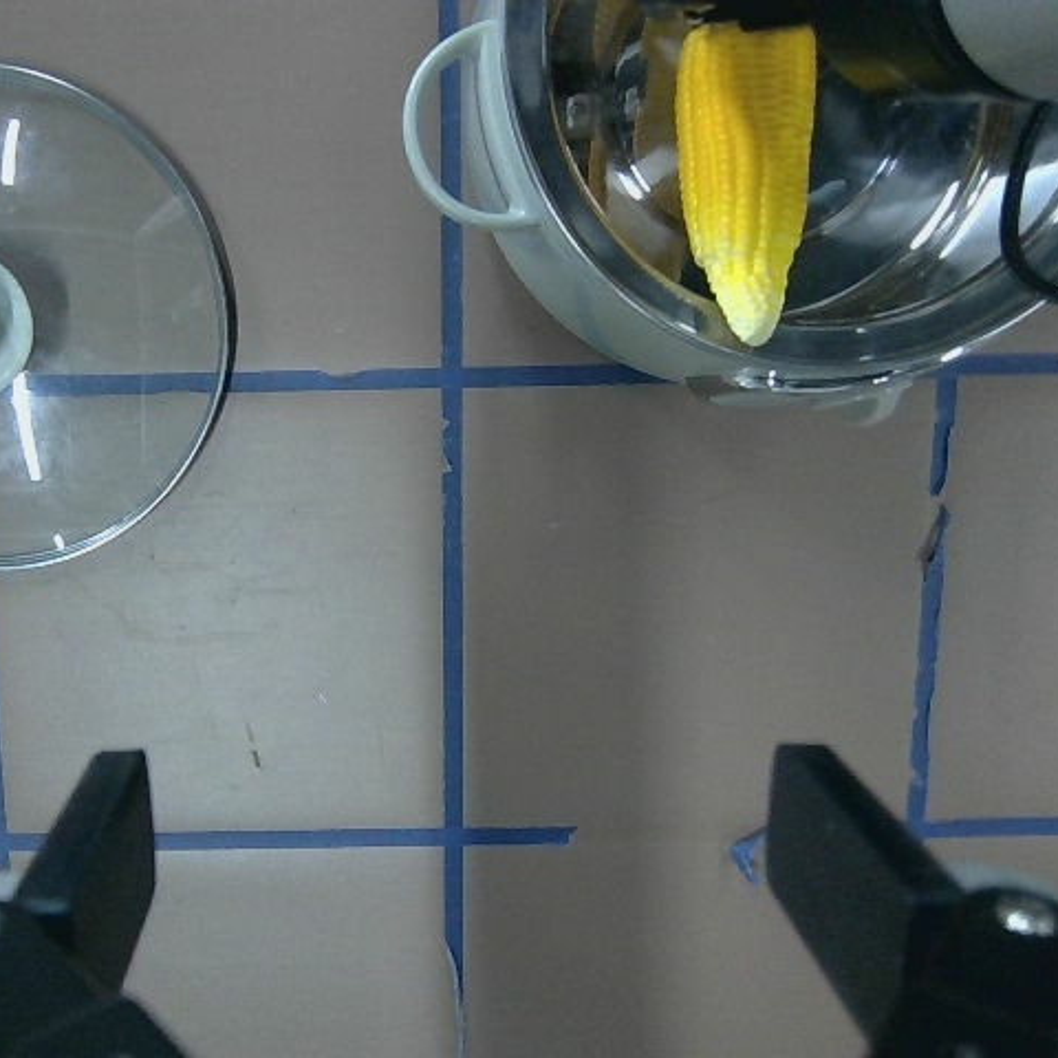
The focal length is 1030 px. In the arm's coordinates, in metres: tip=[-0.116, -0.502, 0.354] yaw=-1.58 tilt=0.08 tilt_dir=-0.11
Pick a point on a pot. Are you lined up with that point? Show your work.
Pot: at (902, 285)
Where the gripper would land: (418, 510)
Error right in the image: about 0.193 m
Error up in the image: about 0.099 m
Image right, in the arm's axes = (cos(yaw), sin(yaw)) = (cos(-1.58), sin(-1.58)) = (-0.009, -1.000)
Image up, in the arm's axes = (-sin(yaw), cos(yaw)) = (1.000, -0.009)
Move = error right * image right + error up * image up = 0.193 * (-0.009, -1.000) + 0.099 * (1.000, -0.009) = (0.097, -0.194) m
New position = tip + move = (-0.116, -0.502) + (0.097, -0.194) = (-0.019, -0.696) m
Length of the move = sqrt(0.097^2 + (-0.194)^2) = 0.217 m
Lined up (within 0.02 m)? 0.217 >= 0.02, so no
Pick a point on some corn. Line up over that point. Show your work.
Corn: at (746, 98)
Where the gripper would land: (418, 510)
Error right in the image: about 0.105 m
Error up in the image: about 0.152 m
Image right, in the arm's axes = (cos(yaw), sin(yaw)) = (cos(-1.58), sin(-1.58)) = (-0.009, -1.000)
Image up, in the arm's axes = (-sin(yaw), cos(yaw)) = (1.000, -0.009)
Move = error right * image right + error up * image up = 0.105 * (-0.009, -1.000) + 0.152 * (1.000, -0.009) = (0.151, -0.106) m
New position = tip + move = (-0.116, -0.502) + (0.151, -0.106) = (0.035, -0.608) m
Length of the move = sqrt(0.151^2 + (-0.106)^2) = 0.184 m
Lined up to begin with (within 0.02 m)? 0.184 >= 0.02, so no
